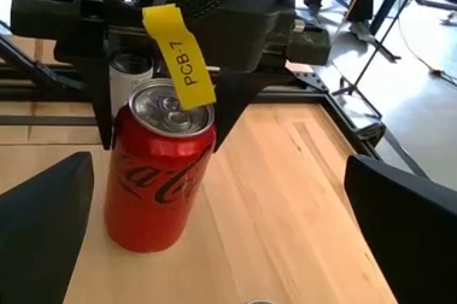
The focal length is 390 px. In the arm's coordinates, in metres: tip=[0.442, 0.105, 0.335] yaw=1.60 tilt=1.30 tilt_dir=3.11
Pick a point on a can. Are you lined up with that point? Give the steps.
Can: pixel (152, 187)
Going straight down, the gripper lands: below the picture
Gap right in the picture ≈ -0.014 m
Gap up in the picture ≈ 0.088 m
Picture right, in the arm's axes = (cos(yaw), sin(yaw)) = (cos(1.60), sin(1.60)) = (-0.029, 1.000)
Picture up, in the arm's axes = (-sin(yaw), cos(yaw)) = (-1.000, -0.029)
Move = gap right * picture right + gap up * picture up = -0.014 * (-0.029, 1.000) + 0.088 * (-1.000, -0.029) = (-0.088, -0.017) m
Goal = tip + move = (0.442, 0.105) + (-0.088, -0.017) = (0.354, 0.088) m
Length of the move = sqrt((-0.088)^2 + (-0.017)^2) = 0.090 m
Lined up (within 0.02 m)? 0.090 >= 0.02, so no
